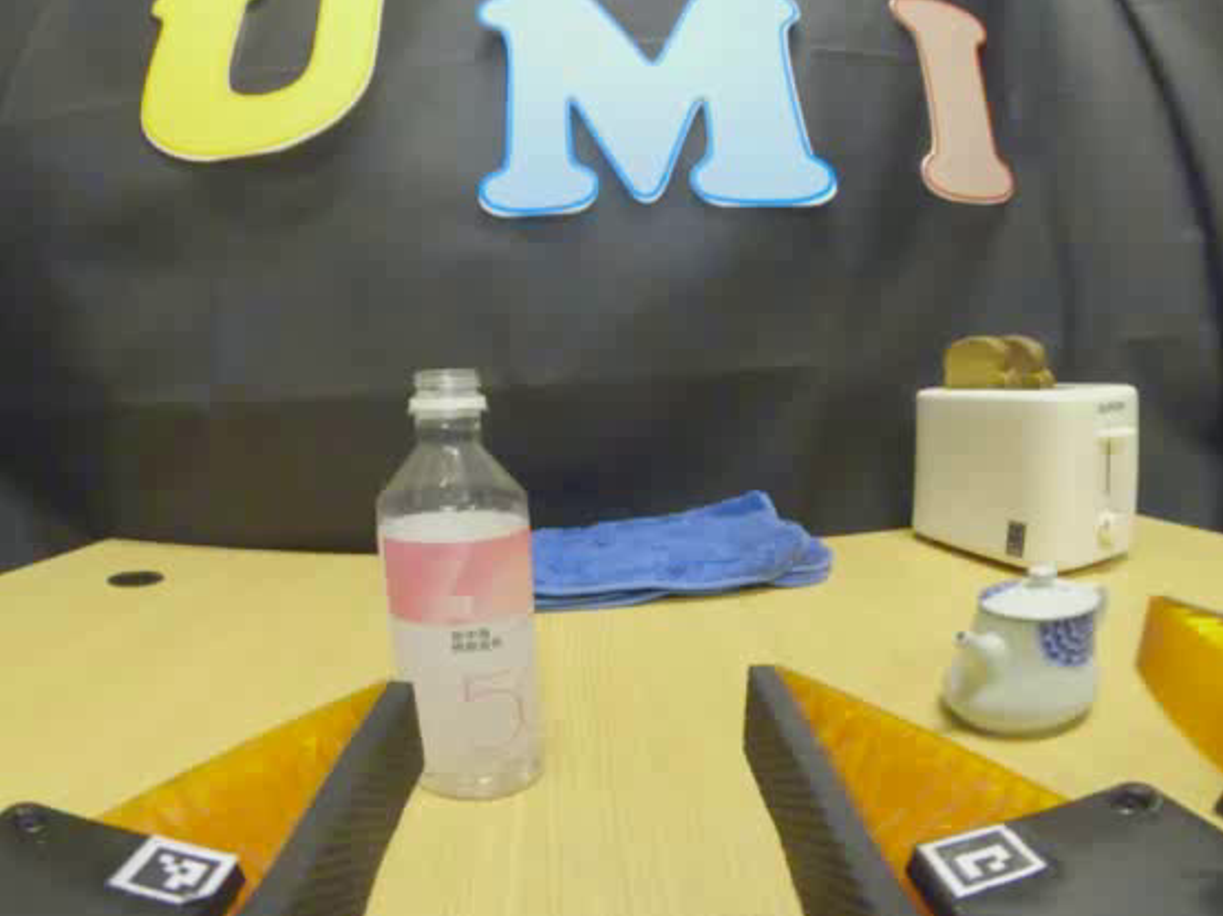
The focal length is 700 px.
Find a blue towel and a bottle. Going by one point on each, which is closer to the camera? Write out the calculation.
Blue towel: at (674, 552), depth ≈ 63.6 cm
Bottle: at (460, 590), depth ≈ 27.4 cm
Comparison: 27.4 < 63.6
Answer: bottle
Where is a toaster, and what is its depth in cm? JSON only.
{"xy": [1027, 471], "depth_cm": 51.7}
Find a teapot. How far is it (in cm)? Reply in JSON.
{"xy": [1023, 652], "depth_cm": 26.5}
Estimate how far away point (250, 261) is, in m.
0.75
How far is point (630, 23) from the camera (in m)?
0.75
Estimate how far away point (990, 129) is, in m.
0.75
